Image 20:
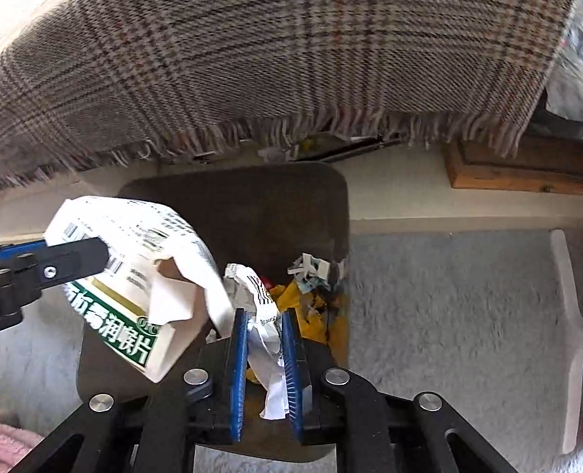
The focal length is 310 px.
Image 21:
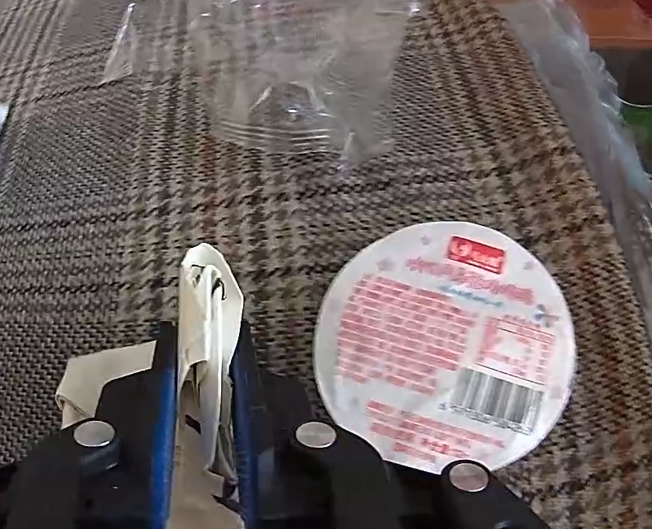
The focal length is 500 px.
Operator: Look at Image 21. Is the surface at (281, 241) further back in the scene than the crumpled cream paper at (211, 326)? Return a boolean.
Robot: true
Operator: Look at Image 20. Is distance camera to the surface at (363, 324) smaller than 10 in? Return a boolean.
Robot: false
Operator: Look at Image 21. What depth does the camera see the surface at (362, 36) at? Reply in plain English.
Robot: That's 8.0 in.
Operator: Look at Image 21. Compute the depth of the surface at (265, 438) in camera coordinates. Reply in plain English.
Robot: I'd estimate 3.2 in.
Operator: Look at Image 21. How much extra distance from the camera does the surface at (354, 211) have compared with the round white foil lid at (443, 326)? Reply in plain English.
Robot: It's 1.5 in deeper.
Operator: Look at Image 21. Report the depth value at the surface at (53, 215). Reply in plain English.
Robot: The camera is 6.7 in from the surface at (53, 215).
